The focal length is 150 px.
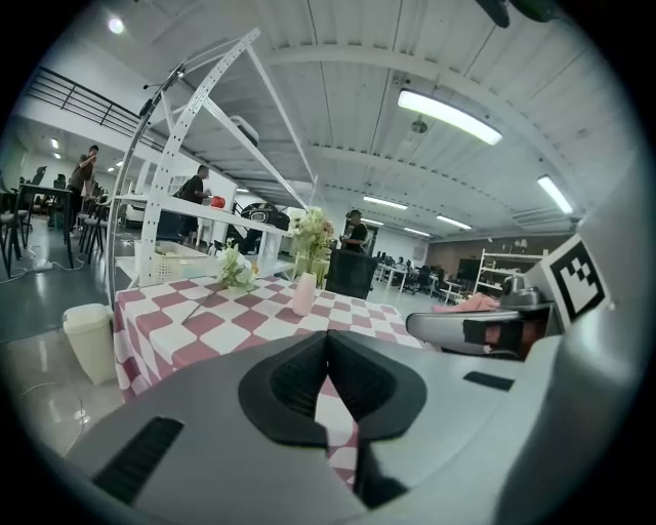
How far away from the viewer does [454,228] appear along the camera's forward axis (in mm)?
4198

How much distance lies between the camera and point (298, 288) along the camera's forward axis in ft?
1.41

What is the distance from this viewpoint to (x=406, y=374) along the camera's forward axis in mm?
48

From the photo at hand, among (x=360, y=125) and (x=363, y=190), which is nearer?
(x=360, y=125)

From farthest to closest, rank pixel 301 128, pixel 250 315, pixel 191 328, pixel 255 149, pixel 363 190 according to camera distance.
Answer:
pixel 363 190, pixel 301 128, pixel 255 149, pixel 250 315, pixel 191 328

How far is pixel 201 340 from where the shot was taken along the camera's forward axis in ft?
0.70

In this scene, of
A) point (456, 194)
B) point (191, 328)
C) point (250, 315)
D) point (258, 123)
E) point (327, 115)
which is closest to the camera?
point (191, 328)

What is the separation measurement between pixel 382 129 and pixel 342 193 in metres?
2.92

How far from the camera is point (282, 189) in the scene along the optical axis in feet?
4.74

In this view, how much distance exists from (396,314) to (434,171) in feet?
10.78

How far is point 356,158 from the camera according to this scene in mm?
2702

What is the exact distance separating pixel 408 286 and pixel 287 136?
5.07 metres

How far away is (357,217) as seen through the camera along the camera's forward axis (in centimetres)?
255.2

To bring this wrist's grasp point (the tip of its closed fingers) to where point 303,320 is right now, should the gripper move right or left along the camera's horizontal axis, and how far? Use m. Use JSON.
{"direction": "left", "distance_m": 0.070}

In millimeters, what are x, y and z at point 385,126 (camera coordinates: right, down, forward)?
(885, -1952, 1804)

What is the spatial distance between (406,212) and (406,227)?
0.48 metres

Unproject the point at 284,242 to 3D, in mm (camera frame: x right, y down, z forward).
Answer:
(-1378, -502, 4967)

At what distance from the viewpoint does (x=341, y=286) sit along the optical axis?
1.65 metres

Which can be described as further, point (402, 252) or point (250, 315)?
point (402, 252)

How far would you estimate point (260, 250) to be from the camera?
2.27 metres

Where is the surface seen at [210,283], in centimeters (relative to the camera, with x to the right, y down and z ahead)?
(-40.8, 9.1, 46.7)

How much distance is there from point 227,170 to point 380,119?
6.956 ft

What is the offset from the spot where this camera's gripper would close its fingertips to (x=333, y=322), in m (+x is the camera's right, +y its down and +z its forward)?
(0.013, 0.138, 0.324)

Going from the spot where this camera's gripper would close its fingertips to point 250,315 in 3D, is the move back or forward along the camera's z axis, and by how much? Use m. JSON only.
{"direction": "forward", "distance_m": 0.250}

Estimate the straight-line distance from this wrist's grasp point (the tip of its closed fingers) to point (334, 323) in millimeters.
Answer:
348

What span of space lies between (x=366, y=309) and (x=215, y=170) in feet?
5.13

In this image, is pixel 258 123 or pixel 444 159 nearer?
pixel 258 123
